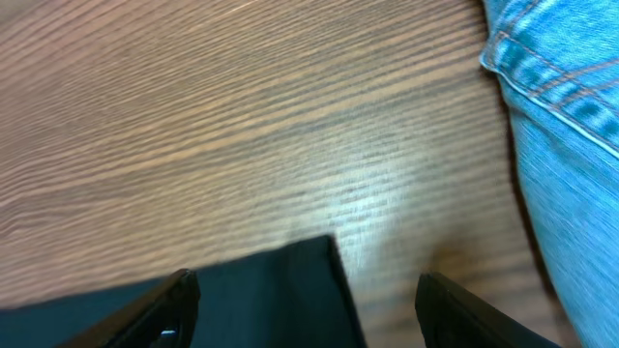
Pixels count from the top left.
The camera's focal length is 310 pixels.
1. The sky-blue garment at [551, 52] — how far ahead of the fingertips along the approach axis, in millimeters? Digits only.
42
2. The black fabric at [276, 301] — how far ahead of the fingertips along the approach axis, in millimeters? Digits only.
36
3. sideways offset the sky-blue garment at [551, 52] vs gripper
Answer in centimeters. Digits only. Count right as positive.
8
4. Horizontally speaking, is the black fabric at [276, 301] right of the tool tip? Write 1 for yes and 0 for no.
0
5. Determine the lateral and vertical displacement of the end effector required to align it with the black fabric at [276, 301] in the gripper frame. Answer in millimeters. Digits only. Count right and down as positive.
(-14, 44)
